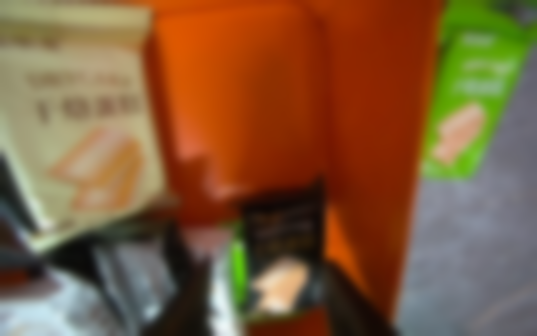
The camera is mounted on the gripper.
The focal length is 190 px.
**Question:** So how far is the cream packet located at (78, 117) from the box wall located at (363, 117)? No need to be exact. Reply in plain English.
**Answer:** Approximately 0.10 m.

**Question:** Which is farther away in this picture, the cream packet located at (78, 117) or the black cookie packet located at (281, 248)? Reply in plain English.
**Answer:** I'd go with the black cookie packet.

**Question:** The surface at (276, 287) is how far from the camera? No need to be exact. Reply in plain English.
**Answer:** Somewhere near 0.10 m.

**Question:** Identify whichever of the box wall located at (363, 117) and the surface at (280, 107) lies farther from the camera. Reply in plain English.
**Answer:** That's the surface at (280, 107).

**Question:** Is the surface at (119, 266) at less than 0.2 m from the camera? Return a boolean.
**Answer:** True

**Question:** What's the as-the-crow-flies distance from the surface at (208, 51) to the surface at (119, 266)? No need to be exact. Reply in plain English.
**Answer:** It's about 0.10 m.

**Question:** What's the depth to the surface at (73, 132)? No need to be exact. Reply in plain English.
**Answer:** The depth is 0.07 m.

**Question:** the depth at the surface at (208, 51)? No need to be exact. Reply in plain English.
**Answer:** About 0.08 m.

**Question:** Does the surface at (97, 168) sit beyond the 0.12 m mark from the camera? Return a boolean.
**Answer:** False

